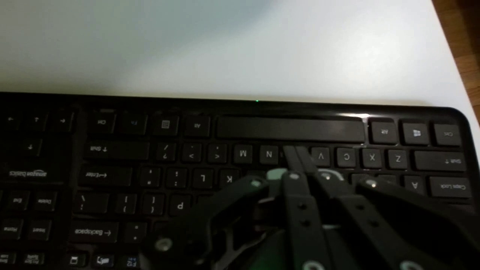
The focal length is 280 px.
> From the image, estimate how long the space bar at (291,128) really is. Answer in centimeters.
Around 11.0 centimeters, longest side.
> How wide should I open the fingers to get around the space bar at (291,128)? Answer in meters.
That'd be about 0.017 meters.
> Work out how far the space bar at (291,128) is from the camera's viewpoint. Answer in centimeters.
Looks like 20.8 centimeters.
